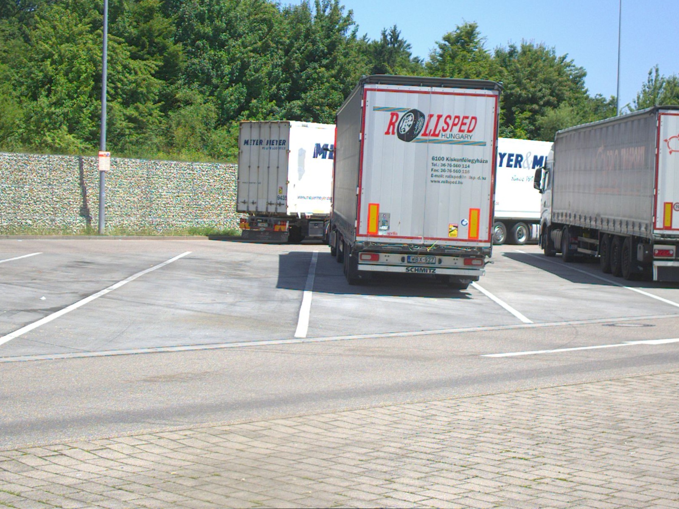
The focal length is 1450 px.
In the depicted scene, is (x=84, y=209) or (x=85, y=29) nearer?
(x=84, y=209)

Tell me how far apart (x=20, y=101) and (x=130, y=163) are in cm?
421

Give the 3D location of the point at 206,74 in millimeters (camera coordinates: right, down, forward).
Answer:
(-5121, -6927, 56150)

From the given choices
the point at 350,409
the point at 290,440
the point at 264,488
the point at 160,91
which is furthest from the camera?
the point at 160,91

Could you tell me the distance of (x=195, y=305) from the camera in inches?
900

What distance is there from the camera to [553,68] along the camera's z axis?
71.0m

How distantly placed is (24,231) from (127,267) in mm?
15228

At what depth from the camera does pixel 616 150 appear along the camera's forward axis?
38026 millimetres

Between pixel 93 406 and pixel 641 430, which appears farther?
pixel 93 406

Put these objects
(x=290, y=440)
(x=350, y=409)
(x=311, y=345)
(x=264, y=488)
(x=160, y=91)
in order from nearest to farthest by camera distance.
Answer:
1. (x=264, y=488)
2. (x=290, y=440)
3. (x=350, y=409)
4. (x=311, y=345)
5. (x=160, y=91)

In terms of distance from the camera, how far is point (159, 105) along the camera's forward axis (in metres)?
53.1

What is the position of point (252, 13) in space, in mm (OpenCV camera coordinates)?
(-3444, -9499, 57590)

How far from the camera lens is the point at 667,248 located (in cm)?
3212

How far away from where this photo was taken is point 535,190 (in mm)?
56104

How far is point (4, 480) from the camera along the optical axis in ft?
25.0

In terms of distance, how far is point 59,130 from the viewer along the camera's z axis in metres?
50.1

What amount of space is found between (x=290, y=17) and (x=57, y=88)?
1197 centimetres

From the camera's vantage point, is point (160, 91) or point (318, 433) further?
point (160, 91)

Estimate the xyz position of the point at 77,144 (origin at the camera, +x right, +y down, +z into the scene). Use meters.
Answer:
(-9.04, -3.79, 50.22)

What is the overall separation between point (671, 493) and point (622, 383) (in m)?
4.63

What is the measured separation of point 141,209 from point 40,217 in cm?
411

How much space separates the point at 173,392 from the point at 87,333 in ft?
19.8

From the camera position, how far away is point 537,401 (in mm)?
11232
